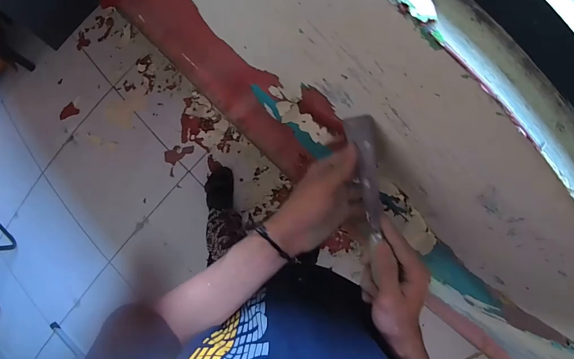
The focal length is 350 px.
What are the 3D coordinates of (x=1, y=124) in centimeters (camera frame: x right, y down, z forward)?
(-168.3, -27.0, 149.0)

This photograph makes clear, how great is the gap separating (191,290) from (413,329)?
0.837ft

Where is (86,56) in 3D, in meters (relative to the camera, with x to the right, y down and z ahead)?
(-1.086, -0.624, 1.531)

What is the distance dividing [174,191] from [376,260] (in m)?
1.309

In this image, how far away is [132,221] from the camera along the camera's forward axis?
1509 millimetres

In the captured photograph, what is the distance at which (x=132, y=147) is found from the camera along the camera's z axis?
1.501 m

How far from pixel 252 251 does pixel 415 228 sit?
0.703ft

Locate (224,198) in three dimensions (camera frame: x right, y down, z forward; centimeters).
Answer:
(-27.6, 8.3, 150.6)

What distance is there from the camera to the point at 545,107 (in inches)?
5.74

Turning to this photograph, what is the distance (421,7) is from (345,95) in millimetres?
159

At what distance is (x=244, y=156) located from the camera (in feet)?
4.975

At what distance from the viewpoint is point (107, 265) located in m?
1.474

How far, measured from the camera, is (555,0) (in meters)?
0.110

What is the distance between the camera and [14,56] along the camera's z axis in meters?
1.532

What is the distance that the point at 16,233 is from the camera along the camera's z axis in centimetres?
146.4

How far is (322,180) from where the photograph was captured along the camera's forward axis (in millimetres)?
364
